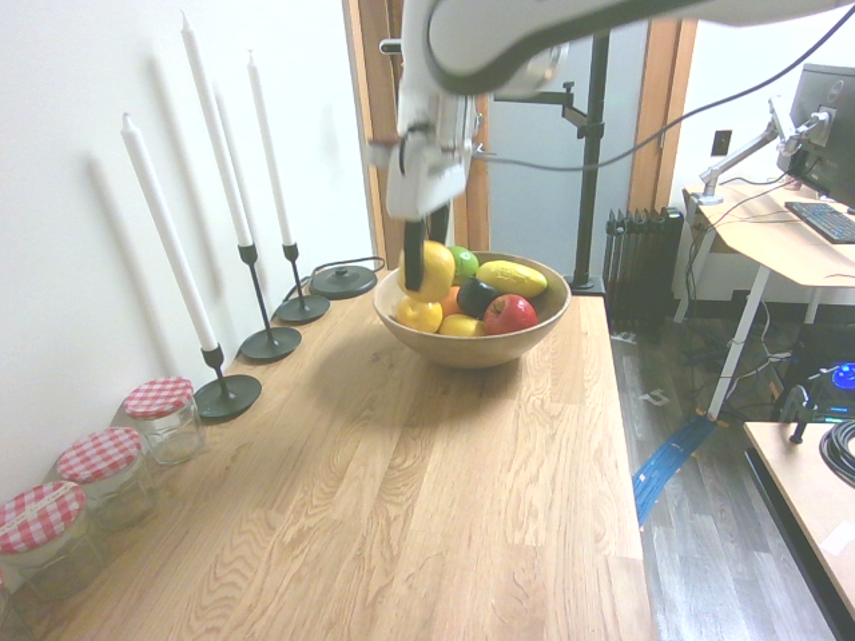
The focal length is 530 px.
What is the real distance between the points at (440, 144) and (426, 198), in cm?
6.3
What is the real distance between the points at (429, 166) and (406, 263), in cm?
12.2
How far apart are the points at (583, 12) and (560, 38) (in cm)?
2.3
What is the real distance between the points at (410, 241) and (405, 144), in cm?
12.3
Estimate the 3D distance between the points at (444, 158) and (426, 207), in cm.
7.3
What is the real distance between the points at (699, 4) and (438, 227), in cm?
37.0
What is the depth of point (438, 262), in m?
0.706
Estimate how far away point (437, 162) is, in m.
0.594
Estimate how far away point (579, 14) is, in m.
0.401
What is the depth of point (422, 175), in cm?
55.0
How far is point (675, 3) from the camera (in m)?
0.381
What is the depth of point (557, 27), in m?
0.408
